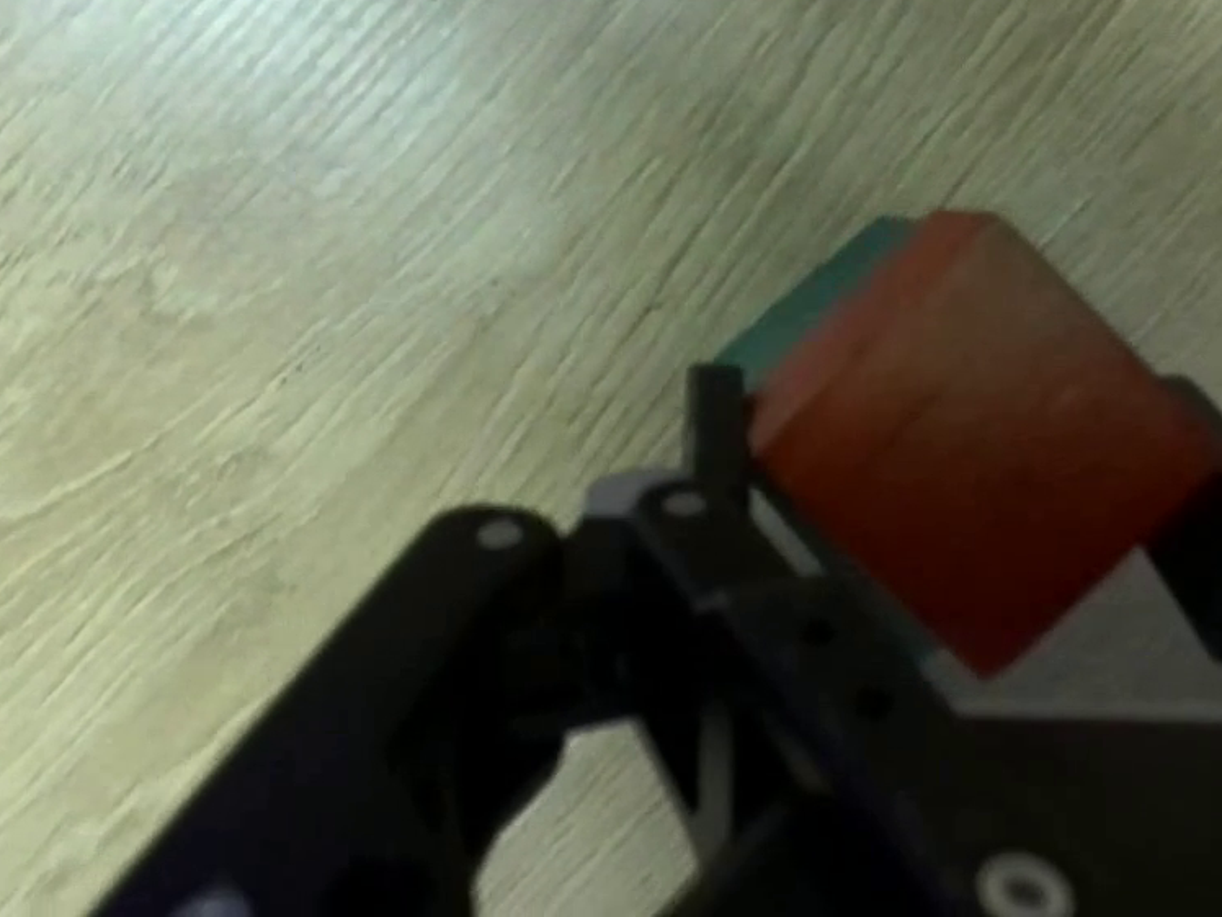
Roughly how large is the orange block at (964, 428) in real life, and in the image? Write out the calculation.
Real span ~ 4.6 cm
Edges: (842, 304), (1106, 573)
Span in the image = sqrt((1106 - 842)**2 + (573 - 304)**2) = 377 px
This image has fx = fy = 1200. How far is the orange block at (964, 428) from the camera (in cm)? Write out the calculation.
Distance from the camera = focal length * real span / span in the image = 1200 * 4.6 / 377 = 14.6 cm
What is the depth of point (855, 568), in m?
0.143
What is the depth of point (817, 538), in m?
0.143
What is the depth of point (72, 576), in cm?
22.0
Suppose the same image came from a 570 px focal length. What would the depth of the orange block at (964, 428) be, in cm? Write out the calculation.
Distance from the camera = focal length * real span / span in the image = 570 * 4.6 / 377 = 7.0 cm
